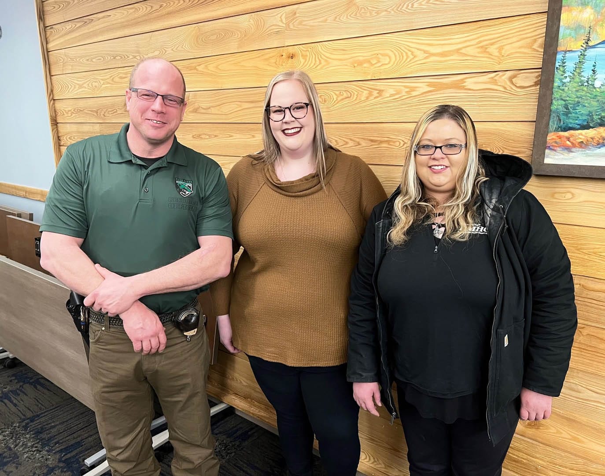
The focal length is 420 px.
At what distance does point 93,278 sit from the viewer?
1243mm

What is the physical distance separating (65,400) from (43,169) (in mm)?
1792

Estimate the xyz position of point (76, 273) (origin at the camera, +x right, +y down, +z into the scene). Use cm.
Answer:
(-66, 10, 124)

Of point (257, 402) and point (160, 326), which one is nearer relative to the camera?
point (160, 326)

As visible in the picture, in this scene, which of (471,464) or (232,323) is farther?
(232,323)

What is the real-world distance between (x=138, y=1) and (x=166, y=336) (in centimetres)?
183

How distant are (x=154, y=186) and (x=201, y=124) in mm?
954

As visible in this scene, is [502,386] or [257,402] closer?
[502,386]

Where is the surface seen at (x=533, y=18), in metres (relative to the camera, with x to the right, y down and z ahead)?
(0.67, -0.64, 1.24)

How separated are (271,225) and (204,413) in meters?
0.75

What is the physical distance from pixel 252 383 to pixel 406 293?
1384 mm

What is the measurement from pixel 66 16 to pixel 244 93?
164 cm

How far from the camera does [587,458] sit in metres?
1.37

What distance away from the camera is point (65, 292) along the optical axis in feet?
6.15

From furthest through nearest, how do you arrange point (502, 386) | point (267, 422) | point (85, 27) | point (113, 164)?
point (85, 27) → point (267, 422) → point (113, 164) → point (502, 386)

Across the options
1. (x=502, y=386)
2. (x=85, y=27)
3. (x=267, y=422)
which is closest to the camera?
(x=502, y=386)

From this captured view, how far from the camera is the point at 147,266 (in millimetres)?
1314

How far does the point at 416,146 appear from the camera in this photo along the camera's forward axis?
44.6 inches

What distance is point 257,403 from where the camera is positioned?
2.24 m

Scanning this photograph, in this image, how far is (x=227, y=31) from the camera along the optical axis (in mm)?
1943

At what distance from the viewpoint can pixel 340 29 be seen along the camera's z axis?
161 centimetres

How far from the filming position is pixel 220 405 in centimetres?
235

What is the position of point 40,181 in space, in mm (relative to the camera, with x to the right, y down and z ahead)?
(-2047, -442, 3311)
